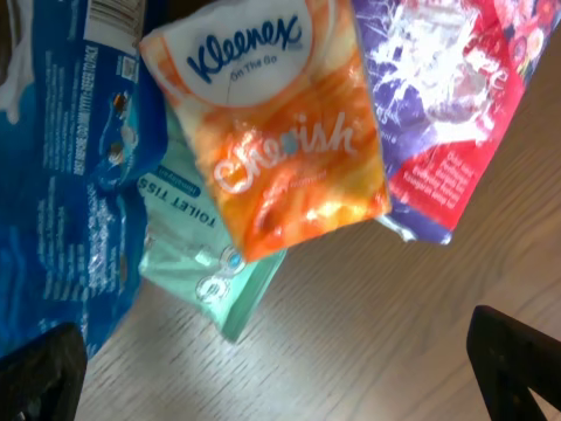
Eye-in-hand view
Pointing the fingers straight at the orange packet at pixel column 255, row 66 calls for a shift of 0.003 m left and 0.063 m up.
Right now, the blue packet at pixel column 74, row 138 is 0.084 m from the gripper tips.
Distance from the fingertips to the green packet at pixel column 193, row 263: 0.075 m.
The range from the camera to the orange packet at pixel column 255, row 66 is 0.109 m.
